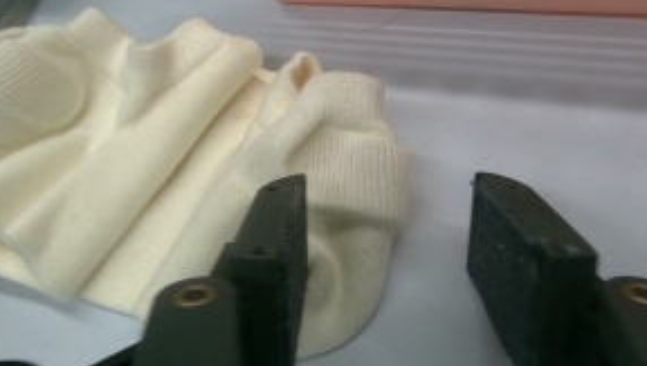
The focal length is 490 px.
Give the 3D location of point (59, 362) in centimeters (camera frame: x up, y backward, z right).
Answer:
(-4.4, -12.0, -6.4)

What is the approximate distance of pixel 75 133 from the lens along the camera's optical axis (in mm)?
144

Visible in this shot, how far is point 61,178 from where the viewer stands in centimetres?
14.0

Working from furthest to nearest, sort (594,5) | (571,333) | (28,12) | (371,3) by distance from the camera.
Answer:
(28,12)
(371,3)
(594,5)
(571,333)

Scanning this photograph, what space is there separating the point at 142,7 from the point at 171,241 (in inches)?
5.01

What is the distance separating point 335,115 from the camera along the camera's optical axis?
102mm

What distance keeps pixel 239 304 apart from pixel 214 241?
0.044 m

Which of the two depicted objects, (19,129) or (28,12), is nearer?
(19,129)

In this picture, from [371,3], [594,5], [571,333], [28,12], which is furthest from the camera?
[28,12]

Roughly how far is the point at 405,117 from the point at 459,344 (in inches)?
2.49

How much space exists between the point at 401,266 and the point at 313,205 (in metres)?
0.029

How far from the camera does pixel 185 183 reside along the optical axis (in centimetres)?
13.8

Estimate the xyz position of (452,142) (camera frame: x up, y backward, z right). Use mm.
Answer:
(11, -126, 34)

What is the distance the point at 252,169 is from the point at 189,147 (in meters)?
0.041

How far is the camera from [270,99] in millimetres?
122

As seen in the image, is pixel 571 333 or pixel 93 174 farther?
pixel 93 174

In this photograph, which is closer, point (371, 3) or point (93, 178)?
point (93, 178)

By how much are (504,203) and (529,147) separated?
4.7cm

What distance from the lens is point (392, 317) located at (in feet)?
0.347

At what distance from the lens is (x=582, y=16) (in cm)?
13.5

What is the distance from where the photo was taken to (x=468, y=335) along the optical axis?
0.099 meters

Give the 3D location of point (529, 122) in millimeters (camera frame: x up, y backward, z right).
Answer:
(16, -122, 53)

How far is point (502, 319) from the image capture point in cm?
7.8
